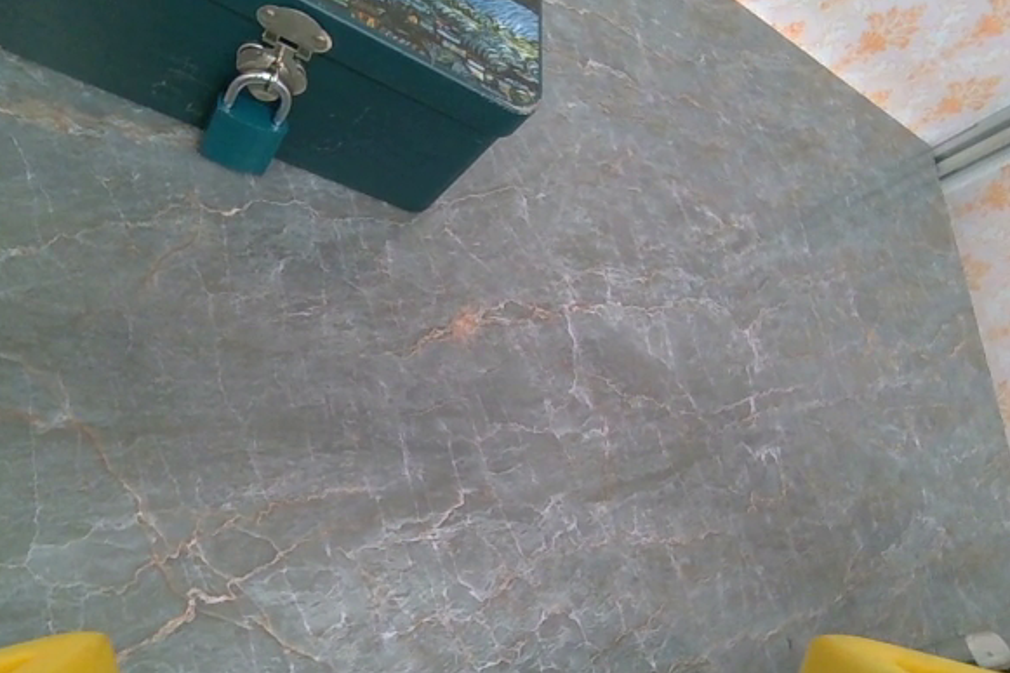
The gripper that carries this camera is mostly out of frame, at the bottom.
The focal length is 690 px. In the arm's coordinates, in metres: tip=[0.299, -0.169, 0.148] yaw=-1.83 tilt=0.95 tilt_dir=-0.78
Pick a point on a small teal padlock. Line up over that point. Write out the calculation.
Small teal padlock: pixel (245, 136)
Going straight down, the gripper lands at: (198, 659)
Error right in the picture ~ -0.009 m (measured in the arm's xy plane; from this camera angle, the point appears right of the landing spot)
Error up in the picture ~ 0.170 m
Picture right, in the arm's axes = (cos(yaw), sin(yaw)) = (cos(-1.83), sin(-1.83)) = (-0.256, -0.967)
Picture up, in the arm's axes = (-sin(yaw), cos(yaw)) = (0.967, -0.256)
Move = error right * picture right + error up * picture up = -0.009 * (-0.256, -0.967) + 0.170 * (0.967, -0.256) = (0.167, -0.035) m
Target = tip + move = (0.299, -0.169) + (0.167, -0.035) = (0.466, -0.204) m
Distance to move = sqrt(0.167**2 + (-0.035)**2) = 0.171 m
Lined up already (within 0.02 m)? 0.171 >= 0.02, so no
